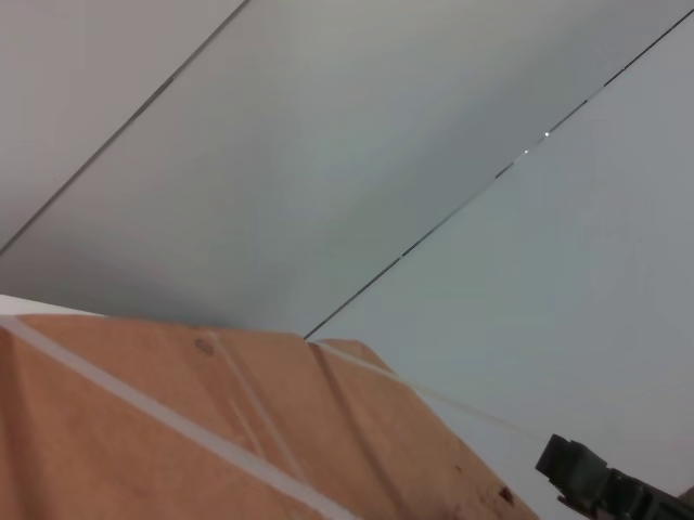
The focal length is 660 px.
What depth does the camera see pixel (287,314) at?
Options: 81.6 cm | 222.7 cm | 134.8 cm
81.6 cm

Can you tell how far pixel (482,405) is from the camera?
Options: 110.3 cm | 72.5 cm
72.5 cm

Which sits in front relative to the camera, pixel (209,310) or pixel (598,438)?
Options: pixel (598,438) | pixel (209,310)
pixel (598,438)

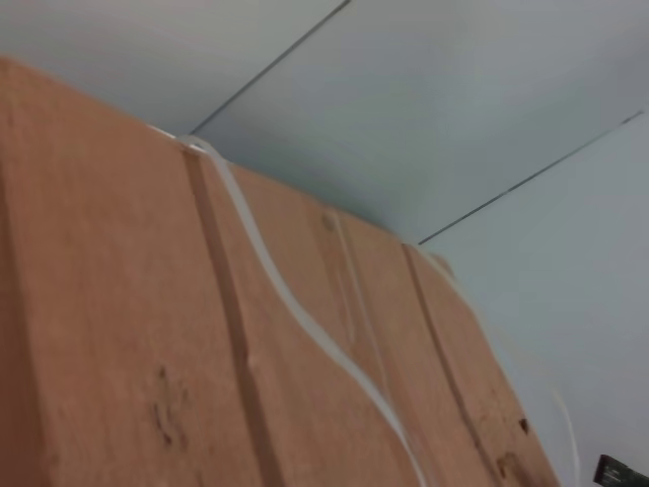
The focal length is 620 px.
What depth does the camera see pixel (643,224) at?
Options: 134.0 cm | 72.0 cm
72.0 cm

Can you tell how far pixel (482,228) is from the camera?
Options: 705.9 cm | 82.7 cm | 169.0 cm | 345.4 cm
82.7 cm

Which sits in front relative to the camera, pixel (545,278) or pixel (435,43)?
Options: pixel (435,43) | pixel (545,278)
pixel (435,43)

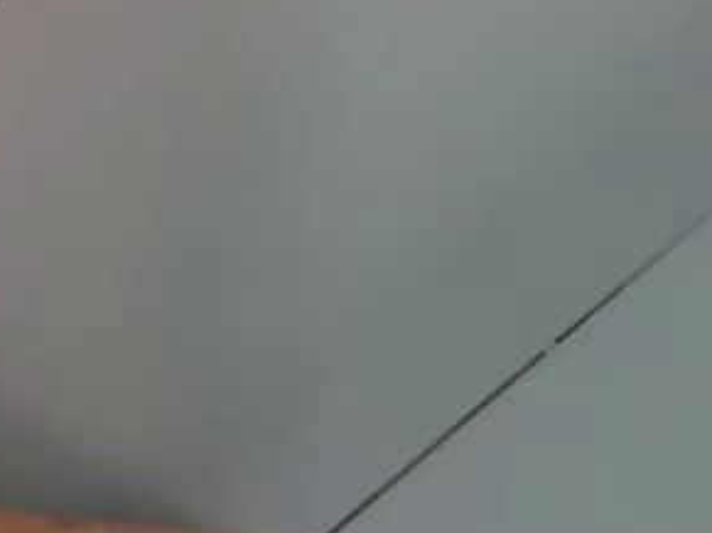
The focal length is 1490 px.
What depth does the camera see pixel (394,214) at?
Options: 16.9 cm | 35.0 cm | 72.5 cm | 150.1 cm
72.5 cm

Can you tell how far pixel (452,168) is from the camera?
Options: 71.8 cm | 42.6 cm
71.8 cm

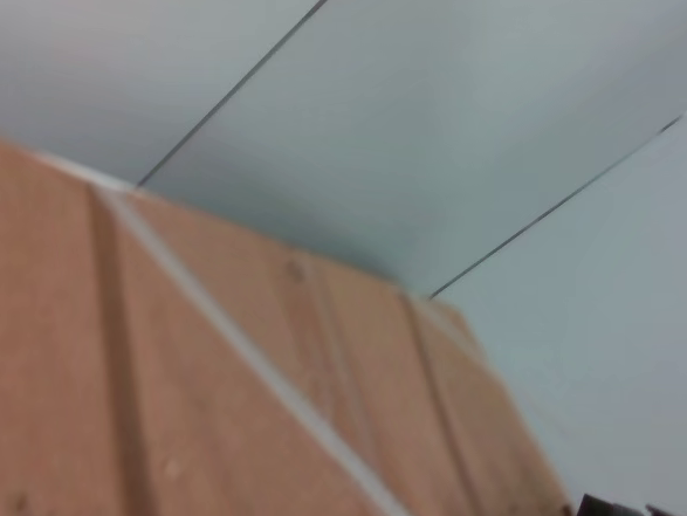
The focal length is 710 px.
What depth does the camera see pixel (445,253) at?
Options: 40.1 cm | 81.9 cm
81.9 cm

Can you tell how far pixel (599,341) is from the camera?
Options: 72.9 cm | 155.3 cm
72.9 cm

